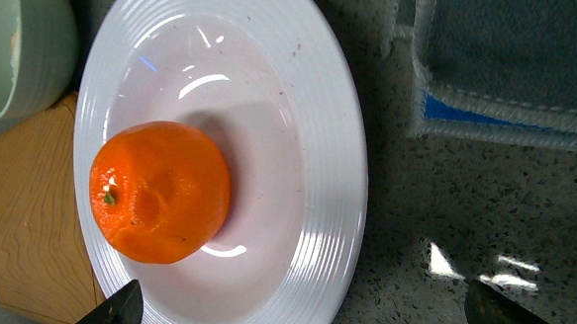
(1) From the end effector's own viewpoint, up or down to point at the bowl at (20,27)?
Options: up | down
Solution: up
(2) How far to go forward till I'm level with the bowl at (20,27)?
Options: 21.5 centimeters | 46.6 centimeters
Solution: 21.5 centimeters
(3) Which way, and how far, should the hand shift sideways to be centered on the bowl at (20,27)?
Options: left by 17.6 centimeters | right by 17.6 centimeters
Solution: left by 17.6 centimeters
